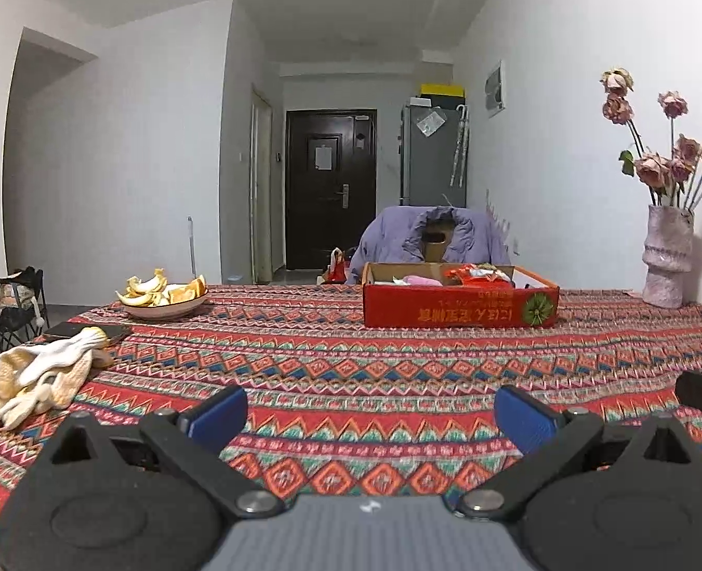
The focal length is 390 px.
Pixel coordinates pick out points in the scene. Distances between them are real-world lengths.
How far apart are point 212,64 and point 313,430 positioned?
10.157 feet

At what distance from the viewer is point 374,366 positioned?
0.46 meters

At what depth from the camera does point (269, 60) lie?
12.526 ft

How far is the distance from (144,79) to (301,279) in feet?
8.94

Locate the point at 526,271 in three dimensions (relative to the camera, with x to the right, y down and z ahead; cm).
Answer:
(34.9, -2.9, 71.8)

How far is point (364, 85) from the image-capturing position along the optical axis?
4.53 m

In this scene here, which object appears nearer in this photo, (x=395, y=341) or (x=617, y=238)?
(x=395, y=341)

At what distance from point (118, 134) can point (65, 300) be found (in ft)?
5.40

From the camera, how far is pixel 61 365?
356mm

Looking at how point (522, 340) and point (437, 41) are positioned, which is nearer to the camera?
point (522, 340)

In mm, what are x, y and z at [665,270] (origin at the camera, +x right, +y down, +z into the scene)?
(709, -39, 665)

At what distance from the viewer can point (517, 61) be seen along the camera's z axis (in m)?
1.80

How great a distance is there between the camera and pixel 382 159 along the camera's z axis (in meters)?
4.78

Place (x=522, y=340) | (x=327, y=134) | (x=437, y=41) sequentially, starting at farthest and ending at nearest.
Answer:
(x=327, y=134) > (x=437, y=41) > (x=522, y=340)

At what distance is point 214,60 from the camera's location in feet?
8.36

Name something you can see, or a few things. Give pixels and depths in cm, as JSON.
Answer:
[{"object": "patterned red tablecloth", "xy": [375, 383], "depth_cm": 41.8}]

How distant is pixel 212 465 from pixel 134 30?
12.559 feet

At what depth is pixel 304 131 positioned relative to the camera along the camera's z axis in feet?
15.57
